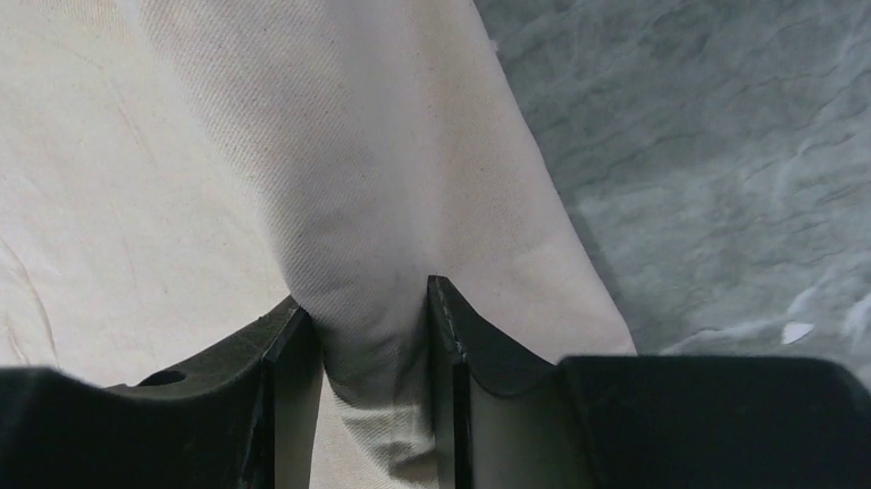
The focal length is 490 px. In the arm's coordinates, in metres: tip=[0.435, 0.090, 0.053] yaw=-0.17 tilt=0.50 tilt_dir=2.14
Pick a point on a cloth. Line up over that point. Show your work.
Cloth: at (164, 100)
Going straight down, the gripper lands at: (379, 285)
Offset right in the image ≈ -0.086 m
Offset up in the image ≈ 0.044 m
Image right, in the arm's axes = (cos(yaw), sin(yaw)) = (cos(-0.17), sin(-0.17)) = (0.986, -0.169)
Image up, in the arm's axes = (-sin(yaw), cos(yaw)) = (0.169, 0.986)
Move = offset right × image right + offset up × image up = -0.086 × (0.986, -0.169) + 0.044 × (0.169, 0.986) = (-0.077, 0.058) m
Goal = tip + move = (0.435, 0.090) + (-0.077, 0.058) = (0.358, 0.148) m
Length of the move = √((-0.077)² + 0.058²) = 0.096 m
Lined up before moving (within 0.02 m)? 0.096 ≥ 0.02, so no
